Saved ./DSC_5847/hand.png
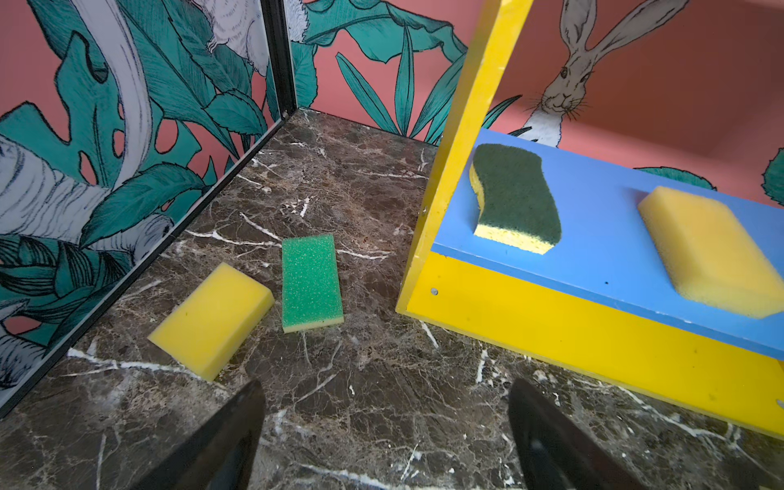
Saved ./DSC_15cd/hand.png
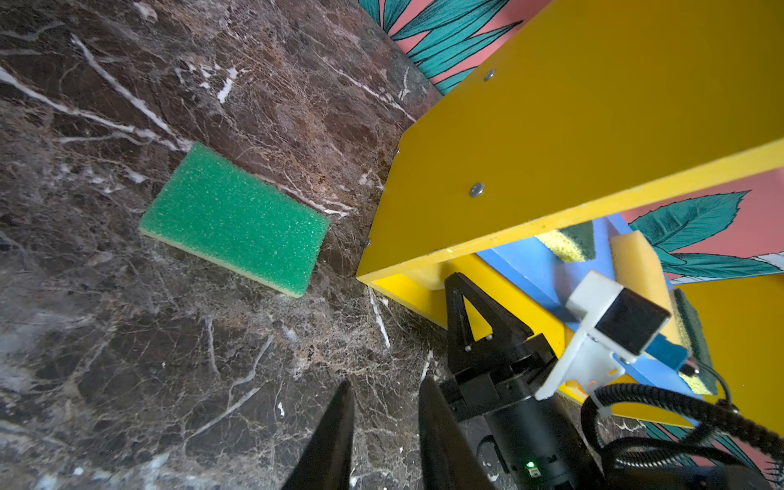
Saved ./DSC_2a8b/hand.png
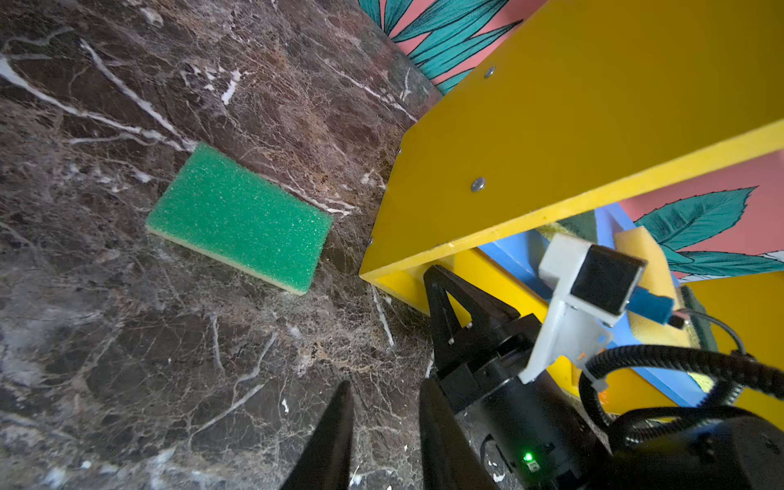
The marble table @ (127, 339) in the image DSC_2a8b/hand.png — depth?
Close to 169 millimeters.
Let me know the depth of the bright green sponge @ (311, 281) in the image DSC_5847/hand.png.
Depth: 340 millimeters.
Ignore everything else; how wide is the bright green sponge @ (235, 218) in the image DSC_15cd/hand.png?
About 68 millimeters.
